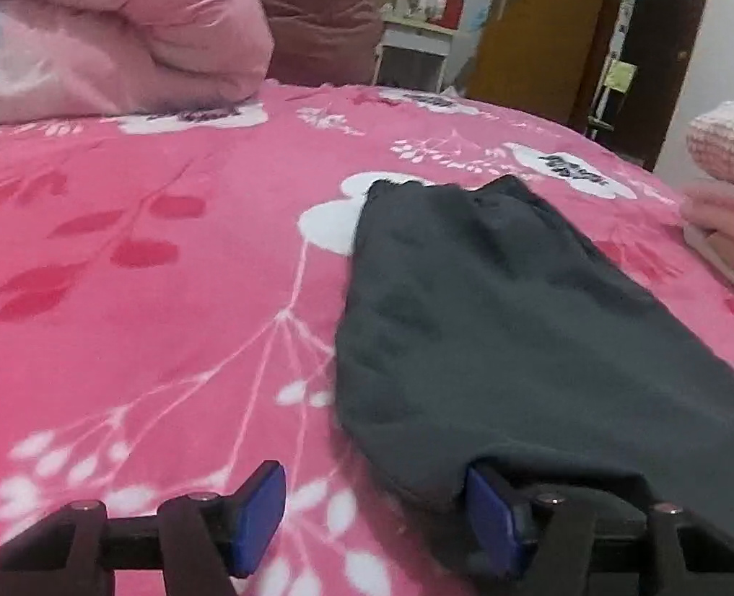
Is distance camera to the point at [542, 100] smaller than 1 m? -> no
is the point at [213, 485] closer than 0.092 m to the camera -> no
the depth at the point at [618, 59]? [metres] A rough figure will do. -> about 2.9 m
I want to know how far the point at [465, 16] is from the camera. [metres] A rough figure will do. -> about 2.2 m
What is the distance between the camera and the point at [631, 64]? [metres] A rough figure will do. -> about 2.9 m
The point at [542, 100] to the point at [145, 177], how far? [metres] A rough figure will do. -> about 2.6 m
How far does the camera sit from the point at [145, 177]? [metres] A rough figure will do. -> about 0.4 m
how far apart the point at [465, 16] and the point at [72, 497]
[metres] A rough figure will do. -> about 2.6 m
